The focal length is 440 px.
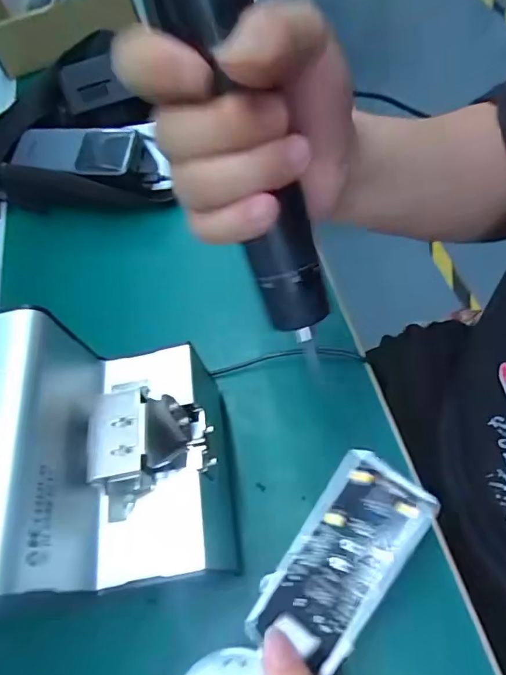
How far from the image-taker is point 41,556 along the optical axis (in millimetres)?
183

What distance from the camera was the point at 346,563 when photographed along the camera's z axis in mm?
223

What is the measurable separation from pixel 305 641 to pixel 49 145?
485 mm

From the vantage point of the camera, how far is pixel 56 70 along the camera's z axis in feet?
1.515

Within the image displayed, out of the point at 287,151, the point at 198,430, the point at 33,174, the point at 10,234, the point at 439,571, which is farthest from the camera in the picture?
the point at 10,234

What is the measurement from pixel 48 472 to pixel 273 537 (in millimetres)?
153

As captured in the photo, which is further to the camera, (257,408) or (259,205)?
(257,408)

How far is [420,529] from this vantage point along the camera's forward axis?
0.215m

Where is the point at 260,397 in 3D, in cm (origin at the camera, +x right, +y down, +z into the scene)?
(0.6, 4.4, 33.5)

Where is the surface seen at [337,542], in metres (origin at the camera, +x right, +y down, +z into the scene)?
(0.044, 0.104, 0.227)

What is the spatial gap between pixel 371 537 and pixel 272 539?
3.33 inches

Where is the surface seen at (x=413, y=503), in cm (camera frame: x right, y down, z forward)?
(8.0, 8.2, 22.0)

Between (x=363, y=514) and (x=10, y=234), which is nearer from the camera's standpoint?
(x=363, y=514)

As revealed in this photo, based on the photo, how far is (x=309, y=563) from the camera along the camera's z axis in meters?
0.227

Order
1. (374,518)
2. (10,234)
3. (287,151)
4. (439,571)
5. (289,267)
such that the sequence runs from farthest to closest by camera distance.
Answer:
1. (10,234)
2. (439,571)
3. (374,518)
4. (289,267)
5. (287,151)

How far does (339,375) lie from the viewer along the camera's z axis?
33.2 centimetres

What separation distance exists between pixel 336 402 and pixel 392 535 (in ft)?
0.386

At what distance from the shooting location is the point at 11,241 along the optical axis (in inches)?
18.68

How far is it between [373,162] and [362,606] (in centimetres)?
23.3

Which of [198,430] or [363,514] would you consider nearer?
[363,514]

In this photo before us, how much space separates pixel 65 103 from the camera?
0.464 metres

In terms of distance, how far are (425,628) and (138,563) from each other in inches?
7.32

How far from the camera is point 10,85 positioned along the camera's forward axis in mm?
632
